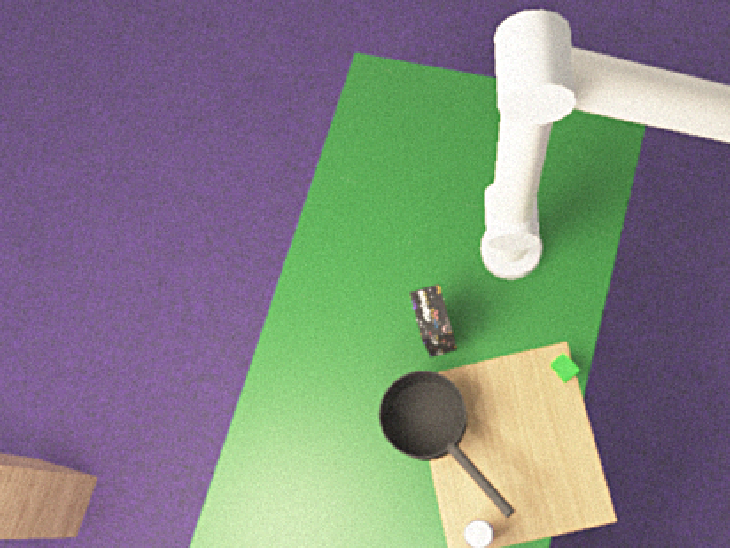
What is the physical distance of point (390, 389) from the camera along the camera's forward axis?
1475mm

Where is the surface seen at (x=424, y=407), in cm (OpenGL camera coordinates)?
(12.3, -27.4, -152.9)

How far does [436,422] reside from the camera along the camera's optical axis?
151.3 cm

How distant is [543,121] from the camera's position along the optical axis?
3.282 ft

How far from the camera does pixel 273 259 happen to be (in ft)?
8.184

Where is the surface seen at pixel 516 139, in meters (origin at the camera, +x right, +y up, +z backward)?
(0.219, 0.192, -1.087)

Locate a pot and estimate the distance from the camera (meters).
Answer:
(431, 424), 1.514 meters

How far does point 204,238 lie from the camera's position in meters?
2.565

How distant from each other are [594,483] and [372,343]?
533 millimetres

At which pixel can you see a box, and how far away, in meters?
(433, 320), 1.423 meters

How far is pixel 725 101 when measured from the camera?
1014mm

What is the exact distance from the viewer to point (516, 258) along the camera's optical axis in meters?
1.538

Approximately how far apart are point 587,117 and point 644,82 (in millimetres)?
713

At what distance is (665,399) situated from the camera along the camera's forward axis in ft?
6.968
